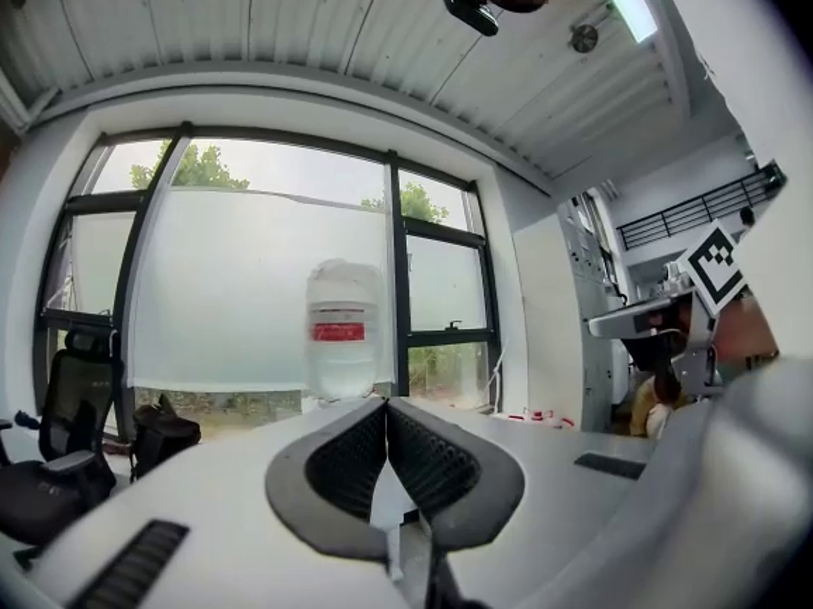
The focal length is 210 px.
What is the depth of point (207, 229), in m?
1.017
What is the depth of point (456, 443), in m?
0.063
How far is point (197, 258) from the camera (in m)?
0.977
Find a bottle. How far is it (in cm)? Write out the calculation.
Location: (341, 329)
Endpoints: (308, 331), (381, 331)
Size in the image = 381 - 308 = 73 px
True size ≈ 22.7 cm
Distance from the camera = focal length · true size / size in the image = 210 · 22.7 / 73 = 65.3 cm
